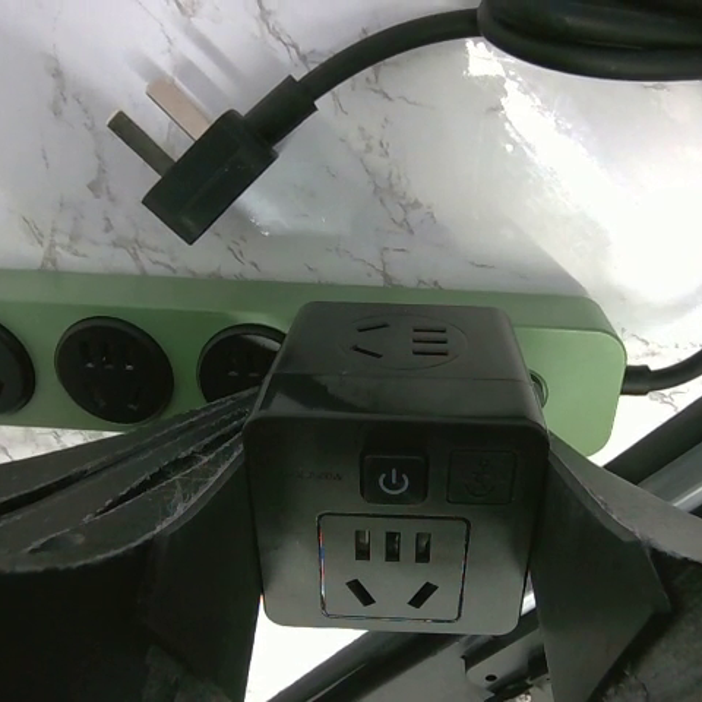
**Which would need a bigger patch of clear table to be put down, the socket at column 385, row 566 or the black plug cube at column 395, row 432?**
the black plug cube

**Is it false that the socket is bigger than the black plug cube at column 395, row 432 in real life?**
yes

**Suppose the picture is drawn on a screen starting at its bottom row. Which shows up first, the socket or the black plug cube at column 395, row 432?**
the socket

